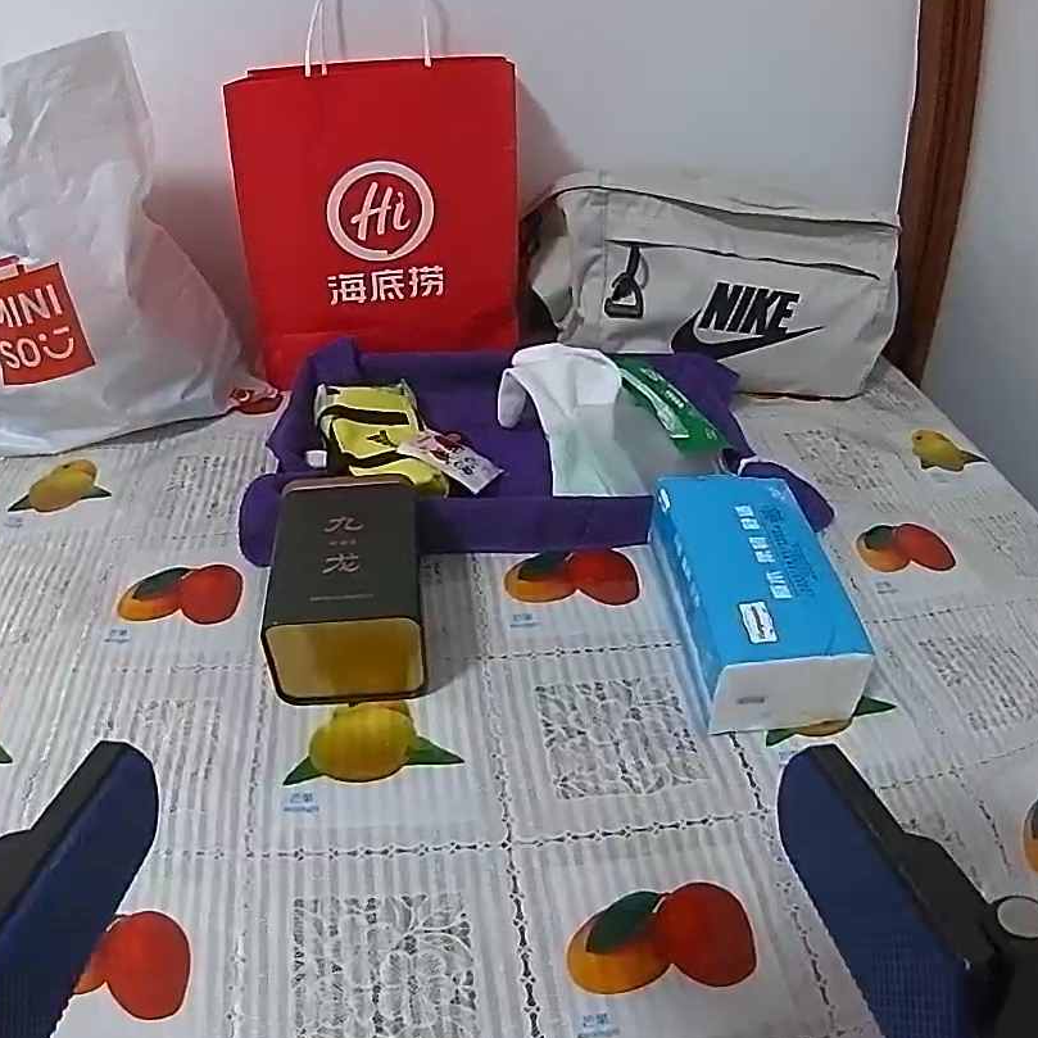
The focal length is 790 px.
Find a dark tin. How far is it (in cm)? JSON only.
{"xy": [341, 589], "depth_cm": 39.0}
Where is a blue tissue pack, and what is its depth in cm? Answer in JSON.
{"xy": [758, 597], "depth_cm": 38.9}
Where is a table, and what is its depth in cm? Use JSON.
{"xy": [610, 1000], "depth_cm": 28.2}
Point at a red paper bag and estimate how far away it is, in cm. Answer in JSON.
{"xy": [374, 204], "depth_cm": 58.9}
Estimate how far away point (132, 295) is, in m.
0.52
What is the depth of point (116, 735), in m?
0.39
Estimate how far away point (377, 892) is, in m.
0.33
